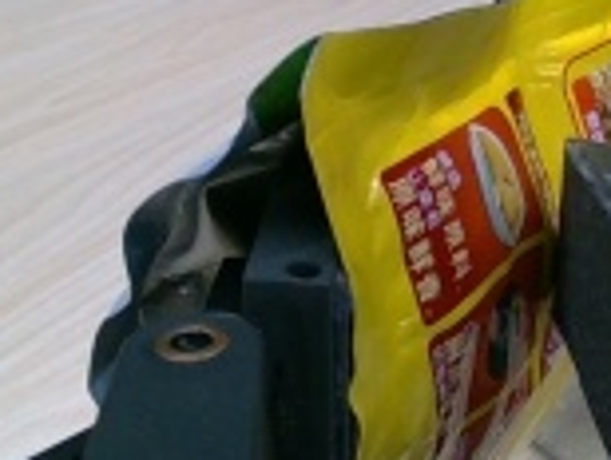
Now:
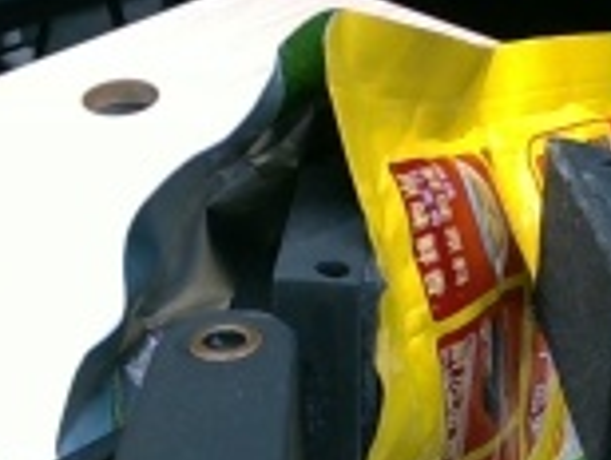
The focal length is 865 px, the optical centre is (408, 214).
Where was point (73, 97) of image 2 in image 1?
out of view
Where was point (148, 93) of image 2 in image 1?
out of view
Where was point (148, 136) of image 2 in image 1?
out of view
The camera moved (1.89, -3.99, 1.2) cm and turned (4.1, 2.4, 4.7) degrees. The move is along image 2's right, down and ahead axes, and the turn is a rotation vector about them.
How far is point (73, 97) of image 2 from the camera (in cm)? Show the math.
In image 1: out of view, so can't triangulate
Estimated depth ≈ 56.4 cm
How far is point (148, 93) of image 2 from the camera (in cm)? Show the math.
In image 1: out of view, so can't triangulate
Estimated depth ≈ 57.3 cm
